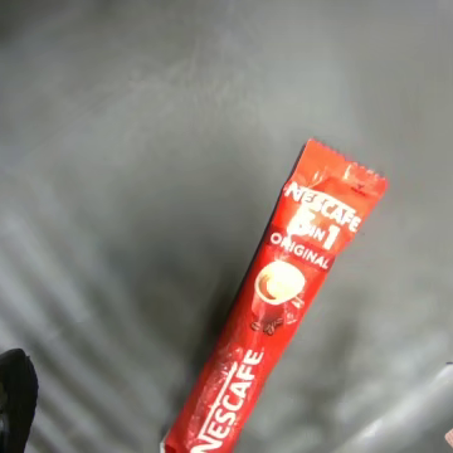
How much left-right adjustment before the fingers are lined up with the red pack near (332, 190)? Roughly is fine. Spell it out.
Right: three centimetres

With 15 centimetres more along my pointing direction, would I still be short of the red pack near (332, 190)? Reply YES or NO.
NO

